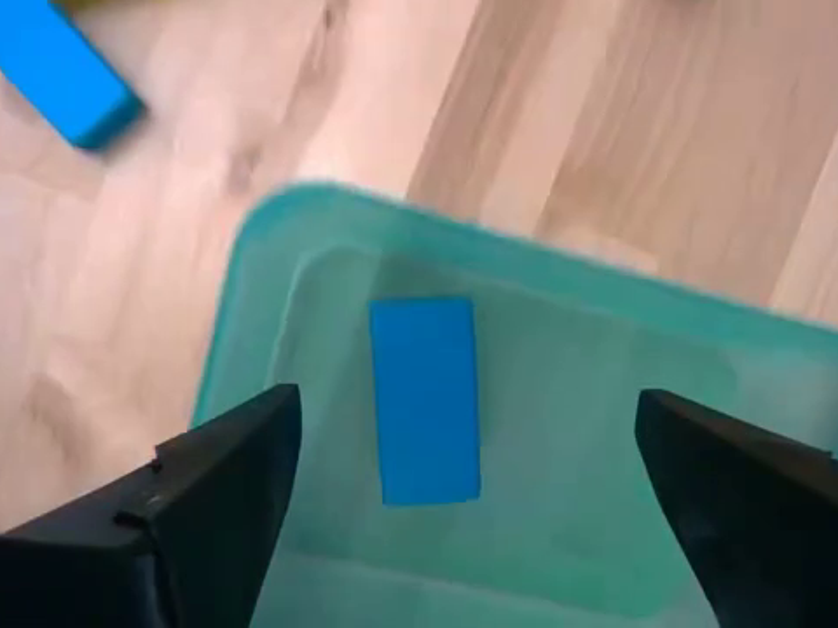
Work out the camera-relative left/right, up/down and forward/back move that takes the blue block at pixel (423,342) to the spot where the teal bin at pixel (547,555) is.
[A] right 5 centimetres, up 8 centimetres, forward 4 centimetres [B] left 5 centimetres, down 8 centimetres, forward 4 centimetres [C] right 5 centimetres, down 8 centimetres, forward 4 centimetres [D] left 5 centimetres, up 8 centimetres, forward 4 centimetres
[C]
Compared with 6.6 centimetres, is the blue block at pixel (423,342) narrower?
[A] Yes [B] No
[A]
